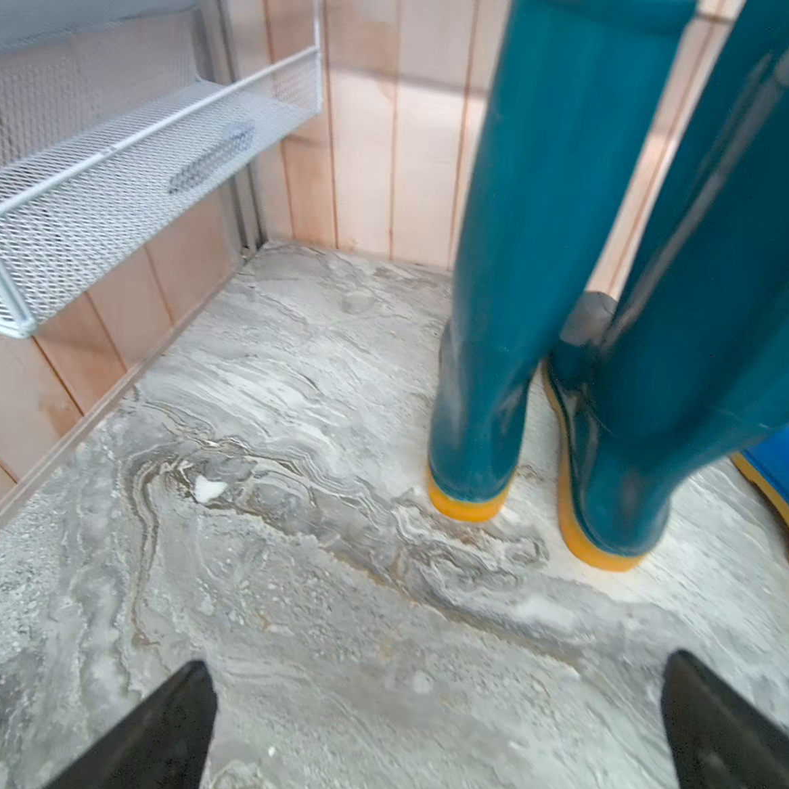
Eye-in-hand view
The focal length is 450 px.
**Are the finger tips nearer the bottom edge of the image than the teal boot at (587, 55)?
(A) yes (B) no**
(A) yes

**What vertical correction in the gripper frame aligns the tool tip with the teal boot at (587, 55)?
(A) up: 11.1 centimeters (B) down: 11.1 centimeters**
(A) up: 11.1 centimeters

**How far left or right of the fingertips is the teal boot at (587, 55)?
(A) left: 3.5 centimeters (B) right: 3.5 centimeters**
(B) right: 3.5 centimeters

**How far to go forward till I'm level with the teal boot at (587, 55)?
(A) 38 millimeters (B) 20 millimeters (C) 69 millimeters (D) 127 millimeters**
(C) 69 millimeters

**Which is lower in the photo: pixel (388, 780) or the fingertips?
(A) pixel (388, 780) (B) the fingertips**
(A) pixel (388, 780)

